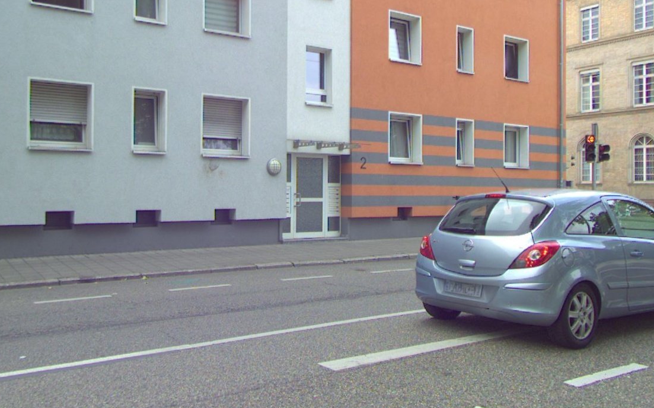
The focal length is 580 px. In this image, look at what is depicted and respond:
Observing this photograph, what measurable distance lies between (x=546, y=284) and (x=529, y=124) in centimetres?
1601

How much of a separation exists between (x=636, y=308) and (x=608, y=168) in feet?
108

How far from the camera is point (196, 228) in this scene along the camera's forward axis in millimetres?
13119

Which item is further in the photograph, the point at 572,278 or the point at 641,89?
the point at 641,89

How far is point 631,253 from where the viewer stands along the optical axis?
644cm

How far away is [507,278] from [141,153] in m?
8.67

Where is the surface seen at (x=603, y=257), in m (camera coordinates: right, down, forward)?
(2.61, 0.49, 6.07)

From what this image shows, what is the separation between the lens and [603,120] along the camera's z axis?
3772 cm

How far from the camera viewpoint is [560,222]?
586 centimetres

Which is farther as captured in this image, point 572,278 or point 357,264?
point 357,264

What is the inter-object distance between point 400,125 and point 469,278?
12188mm

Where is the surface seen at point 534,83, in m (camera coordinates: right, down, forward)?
(6.87, -3.94, 20.74)

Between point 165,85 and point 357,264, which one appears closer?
point 357,264

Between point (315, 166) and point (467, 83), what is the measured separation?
6036 millimetres

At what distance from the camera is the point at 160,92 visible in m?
12.3

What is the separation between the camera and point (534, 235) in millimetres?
5696

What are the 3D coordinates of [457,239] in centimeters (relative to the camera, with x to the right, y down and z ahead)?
(126, 33, 604)

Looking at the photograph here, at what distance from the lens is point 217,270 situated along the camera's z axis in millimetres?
10292

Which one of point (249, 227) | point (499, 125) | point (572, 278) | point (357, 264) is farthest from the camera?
point (499, 125)

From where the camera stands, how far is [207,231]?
13316 mm

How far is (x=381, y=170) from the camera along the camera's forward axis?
53.8ft

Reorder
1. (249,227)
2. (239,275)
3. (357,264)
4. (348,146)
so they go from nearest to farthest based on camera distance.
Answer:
(239,275) < (357,264) < (249,227) < (348,146)

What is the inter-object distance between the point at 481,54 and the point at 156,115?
1104 cm
